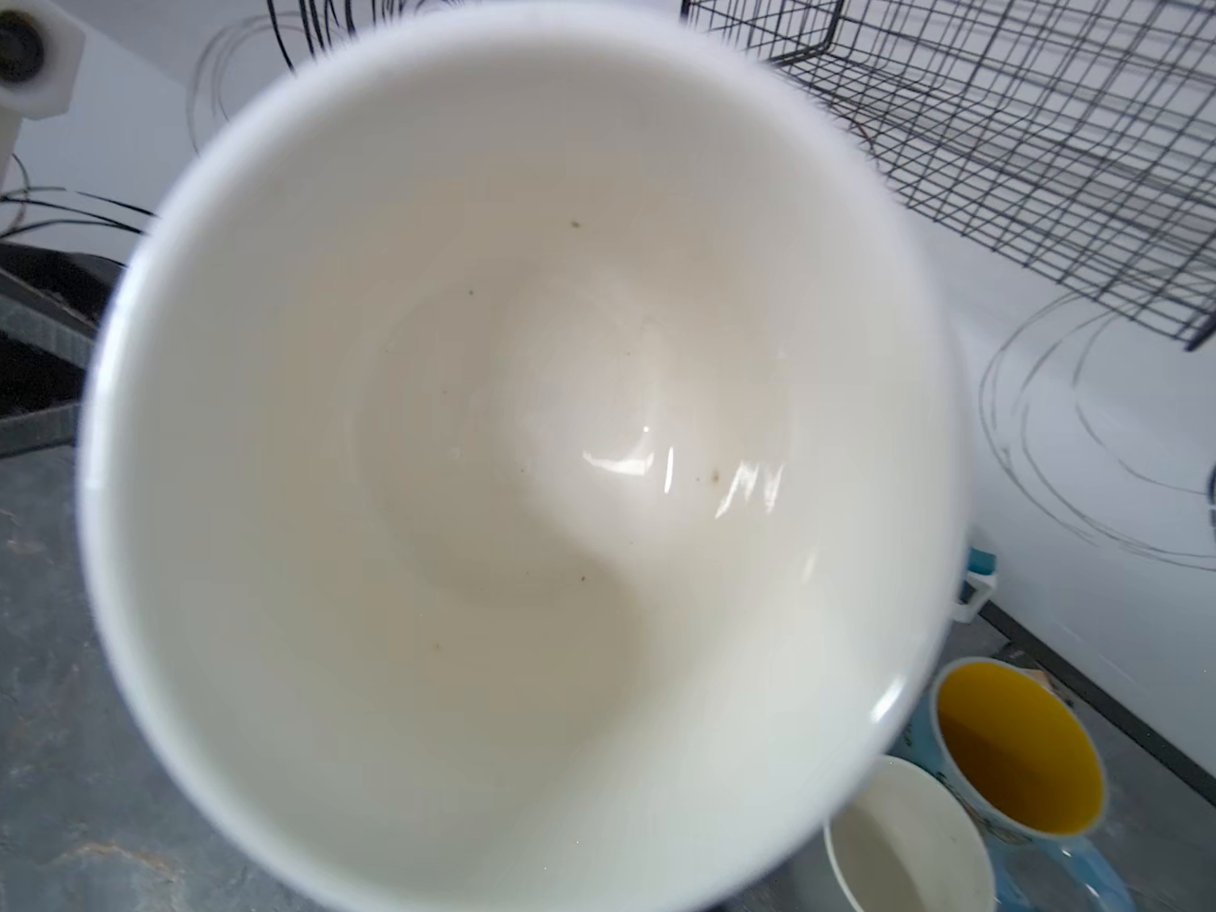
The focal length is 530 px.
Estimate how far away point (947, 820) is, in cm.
27.4
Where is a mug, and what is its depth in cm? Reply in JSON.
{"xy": [996, 736], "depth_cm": 31.9}
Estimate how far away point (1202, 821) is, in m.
0.366
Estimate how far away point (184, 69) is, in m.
0.501
